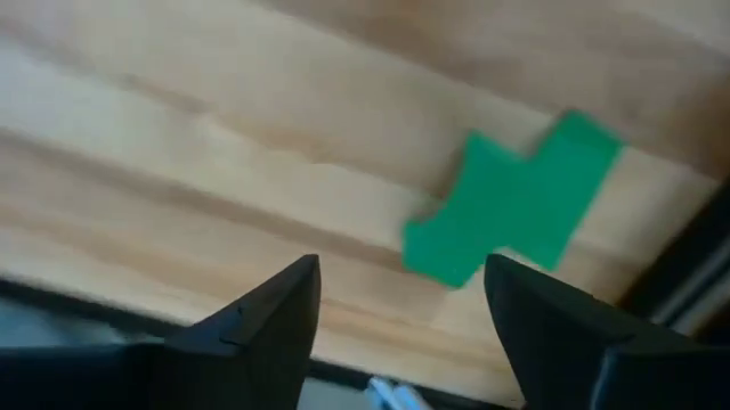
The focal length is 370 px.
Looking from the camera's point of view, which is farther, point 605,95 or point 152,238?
point 152,238

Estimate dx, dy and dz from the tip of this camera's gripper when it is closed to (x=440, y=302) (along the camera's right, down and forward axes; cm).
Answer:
(2.9, 3.8, 10.7)

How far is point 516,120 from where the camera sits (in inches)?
6.36

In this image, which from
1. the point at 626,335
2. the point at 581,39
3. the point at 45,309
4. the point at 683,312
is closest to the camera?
the point at 626,335

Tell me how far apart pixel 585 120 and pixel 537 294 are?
114 mm

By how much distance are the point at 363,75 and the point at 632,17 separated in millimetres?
105

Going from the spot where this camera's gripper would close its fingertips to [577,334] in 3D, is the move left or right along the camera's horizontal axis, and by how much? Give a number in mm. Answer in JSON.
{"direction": "right", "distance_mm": 26}

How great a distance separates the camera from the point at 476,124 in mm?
163

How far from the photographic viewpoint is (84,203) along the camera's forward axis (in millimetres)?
191

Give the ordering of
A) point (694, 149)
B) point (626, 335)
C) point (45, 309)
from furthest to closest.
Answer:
point (45, 309) → point (694, 149) → point (626, 335)

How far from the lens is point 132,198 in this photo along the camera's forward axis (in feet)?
0.62

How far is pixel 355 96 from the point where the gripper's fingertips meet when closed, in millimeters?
84

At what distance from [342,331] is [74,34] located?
7.83 inches

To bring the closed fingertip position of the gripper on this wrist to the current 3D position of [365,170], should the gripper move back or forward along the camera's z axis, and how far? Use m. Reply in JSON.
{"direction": "forward", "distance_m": 0.067}

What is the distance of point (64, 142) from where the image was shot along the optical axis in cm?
17.4

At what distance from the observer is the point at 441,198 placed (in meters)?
0.18

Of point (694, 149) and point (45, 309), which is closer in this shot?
point (694, 149)

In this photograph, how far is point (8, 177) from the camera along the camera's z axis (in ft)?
0.61

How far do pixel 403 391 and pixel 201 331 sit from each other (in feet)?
0.67

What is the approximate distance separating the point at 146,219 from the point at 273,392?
0.532ft

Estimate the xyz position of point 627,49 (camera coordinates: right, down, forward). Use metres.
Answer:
(0.101, -0.062, 0.146)

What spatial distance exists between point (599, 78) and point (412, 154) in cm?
8.3

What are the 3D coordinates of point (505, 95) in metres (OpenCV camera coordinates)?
(0.056, -0.047, 0.157)

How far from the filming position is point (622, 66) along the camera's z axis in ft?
0.49

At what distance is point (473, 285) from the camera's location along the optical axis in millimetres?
209

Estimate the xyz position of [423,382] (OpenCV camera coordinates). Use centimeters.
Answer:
(3.5, 12.1, 25.4)

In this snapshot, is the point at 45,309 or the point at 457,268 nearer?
the point at 457,268
